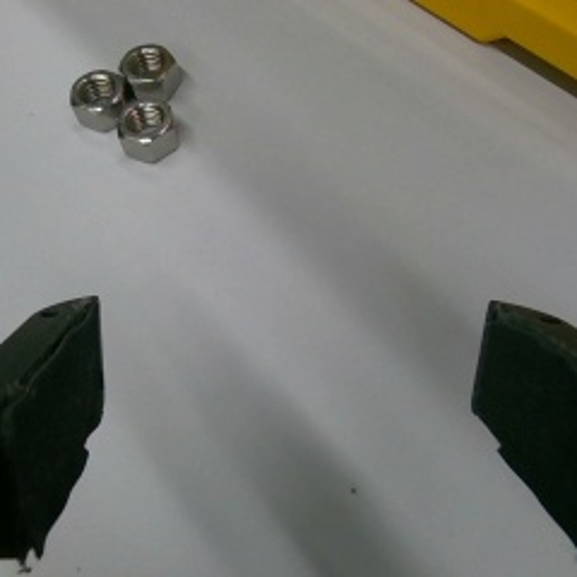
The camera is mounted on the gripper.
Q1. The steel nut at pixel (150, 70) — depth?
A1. The steel nut at pixel (150, 70) has a depth from the camera of 21.2 cm.

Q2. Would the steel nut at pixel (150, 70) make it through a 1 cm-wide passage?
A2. no

